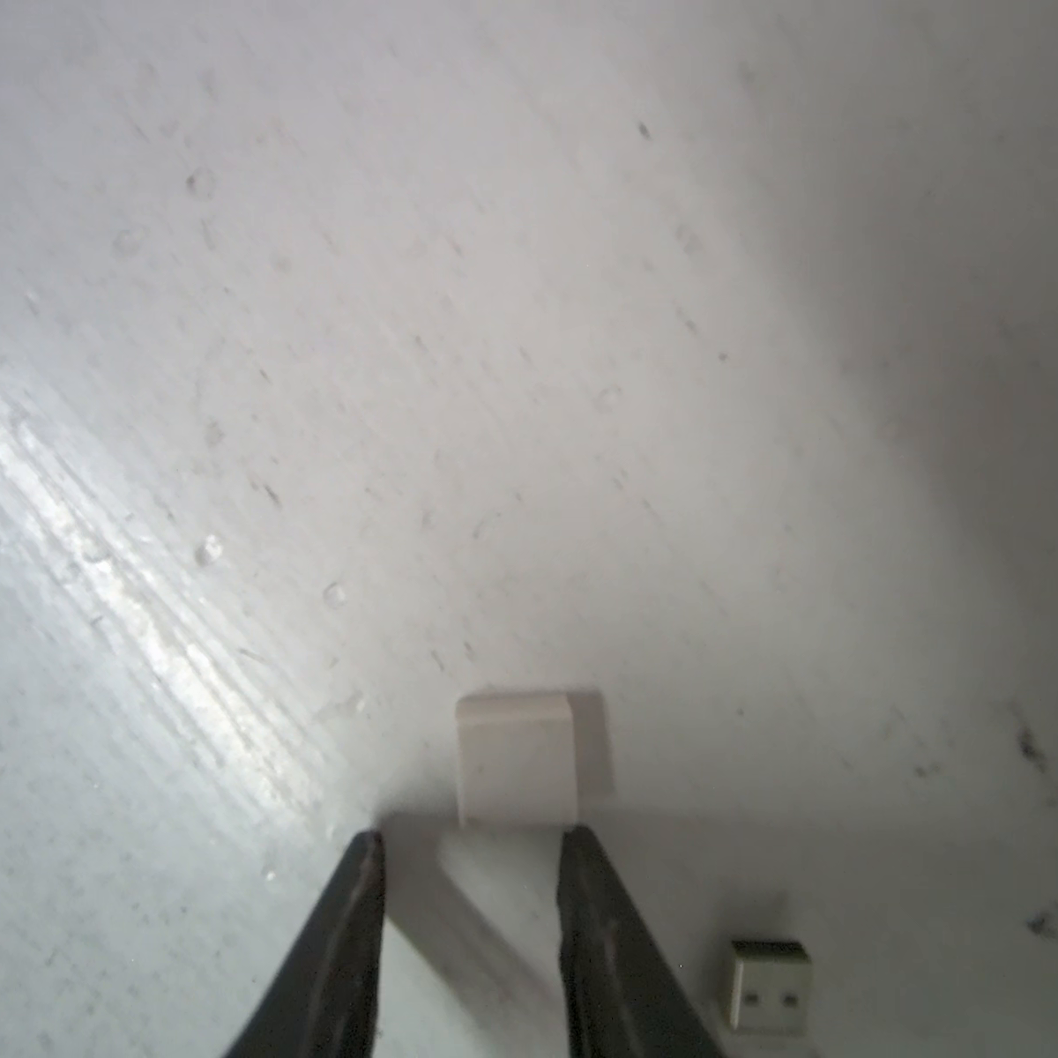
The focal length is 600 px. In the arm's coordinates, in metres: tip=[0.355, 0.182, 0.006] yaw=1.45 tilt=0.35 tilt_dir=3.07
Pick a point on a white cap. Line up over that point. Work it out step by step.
White cap: pixel (515, 760)
Spot straight below the gripper: (475, 858)
Gap right in the picture ≈ 0.006 m
Gap up in the picture ≈ 0.018 m
Picture right, in the arm's axes = (cos(yaw), sin(yaw)) = (cos(1.45), sin(1.45)) = (0.121, 0.993)
Picture up, in the arm's axes = (-sin(yaw), cos(yaw)) = (-0.993, 0.121)
Move = gap right * picture right + gap up * picture up = 0.006 * (0.121, 0.993) + 0.018 * (-0.993, 0.121) = (-0.017, 0.008) m
New position = tip + move = (0.355, 0.182) + (-0.017, 0.008) = (0.338, 0.190) m
Distance to move = sqrt((-0.017)^2 + 0.008^2) = 0.019 m
Lined up before the move (within 0.02 m)? 0.019 < 0.02, so yes
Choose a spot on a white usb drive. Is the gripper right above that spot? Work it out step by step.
White usb drive: pixel (768, 985)
Spot straight below the gripper: (475, 858)
Gap right in the picture ≈ 0.046 m
Gap up in the picture ≈ -0.017 m
Picture right, in the arm's axes = (cos(yaw), sin(yaw)) = (cos(1.45), sin(1.45)) = (0.121, 0.993)
Picture up, in the arm's axes = (-sin(yaw), cos(yaw)) = (-0.993, 0.121)
Move = gap right * picture right + gap up * picture up = 0.046 * (0.121, 0.993) + (-0.017) * (-0.993, 0.121) = (0.022, 0.044) m
New position = tip + move = (0.355, 0.182) + (0.022, 0.044) = (0.377, 0.226) m
Distance to move = sqrt(0.022^2 + 0.044^2) = 0.049 m
Lined up (within 0.02 m)? 0.049 >= 0.02, so no
